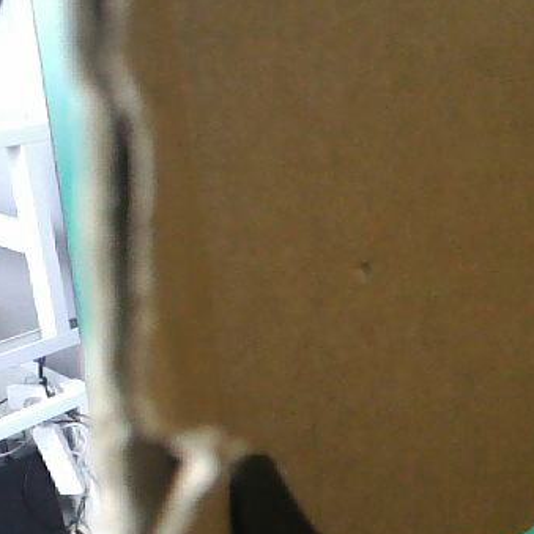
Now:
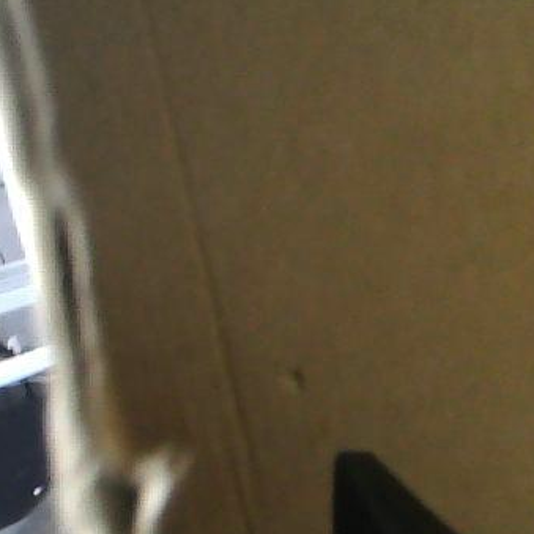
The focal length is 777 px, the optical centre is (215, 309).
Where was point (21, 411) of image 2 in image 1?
out of view
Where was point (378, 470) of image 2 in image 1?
on the gripper
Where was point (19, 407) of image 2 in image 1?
out of view
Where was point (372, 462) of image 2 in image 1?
on the gripper
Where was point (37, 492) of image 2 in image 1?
out of view
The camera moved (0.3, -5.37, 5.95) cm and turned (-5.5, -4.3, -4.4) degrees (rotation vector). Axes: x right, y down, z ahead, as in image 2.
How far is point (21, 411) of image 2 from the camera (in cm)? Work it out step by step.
Same point in image 1: out of view, so can't triangulate
Depth ≈ 230.6 cm
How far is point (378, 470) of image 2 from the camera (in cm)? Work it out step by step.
Same point in image 1: it moves with the camera, so can't triangulate
Depth ≈ 10.8 cm
